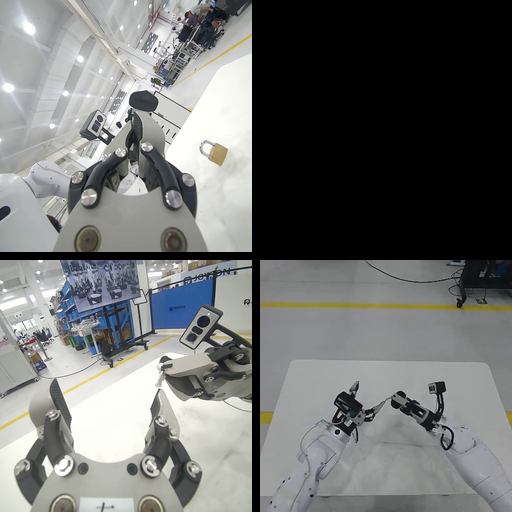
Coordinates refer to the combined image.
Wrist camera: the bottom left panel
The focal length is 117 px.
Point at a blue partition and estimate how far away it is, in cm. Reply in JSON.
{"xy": [181, 308], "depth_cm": 247.4}
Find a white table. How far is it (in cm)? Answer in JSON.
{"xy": [116, 416], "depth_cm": 38.4}
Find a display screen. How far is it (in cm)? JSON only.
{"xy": [101, 281], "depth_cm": 183.6}
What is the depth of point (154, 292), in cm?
282.0
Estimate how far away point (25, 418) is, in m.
1.67
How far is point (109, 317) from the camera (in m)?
2.60
